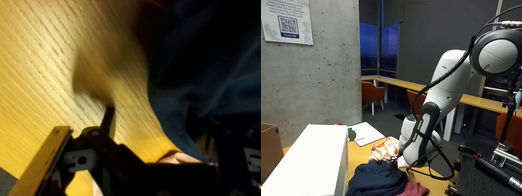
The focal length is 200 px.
Tell me if pixel 32,102 is farther away than pixel 3,21. -> yes
How far is pixel 118,91 from where the picture was taken? Reply in plain English. -> The camera is 15.8 centimetres from pixel 118,91.
Give me the range from the camera to pixel 173,37. Reply in plain English. -> 12.6 centimetres.
which is deeper pixel 80,29 or pixel 64,111
Reply in plain English. -> That would be pixel 64,111.
Estimate depth: pixel 2,135. Reply in plain English. -> The depth is 16.6 centimetres.
how far away is pixel 2,135 from pixel 118,91
Reply in plain English. -> 10.6 centimetres or so.
